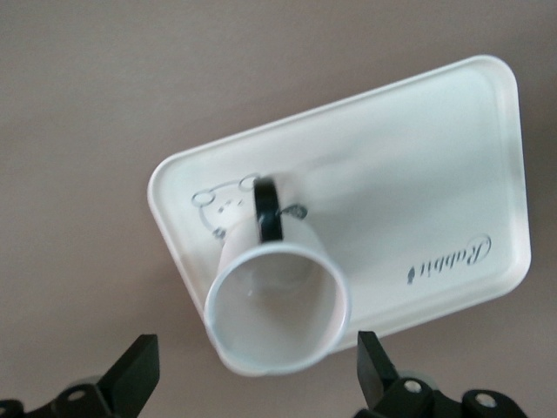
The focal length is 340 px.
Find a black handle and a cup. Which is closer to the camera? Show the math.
Black handle: pixel (267, 208), depth ~ 21.4 cm
Cup: pixel (277, 313), depth ~ 28.6 cm
Compare the depths: 21.4 < 28.6
Closer to the camera: black handle
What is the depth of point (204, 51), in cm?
24.9
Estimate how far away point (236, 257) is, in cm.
21.0
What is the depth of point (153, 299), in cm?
30.2
